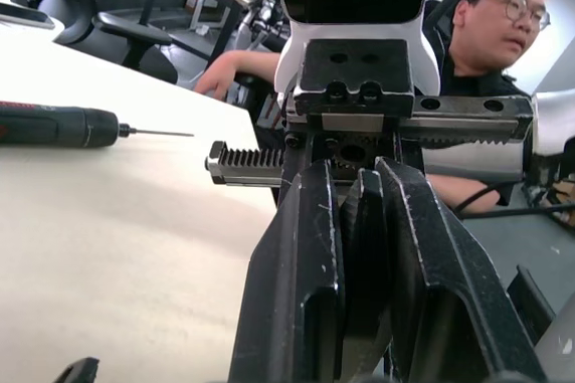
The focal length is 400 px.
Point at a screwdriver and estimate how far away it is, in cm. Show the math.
Pixel: (61, 126)
Edges: (94, 148), (96, 110)
Apparent span = sqrt((96 - 94)^2 + (148 - 110)^2) = 38 px
Actual span: about 3.8 cm
Distance from the camera = focal length * actual span / apparent span = 400 * 3.8 / 38 = 40.0 cm
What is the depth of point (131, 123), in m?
0.463
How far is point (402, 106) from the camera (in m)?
0.116
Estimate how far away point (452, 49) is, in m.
0.900
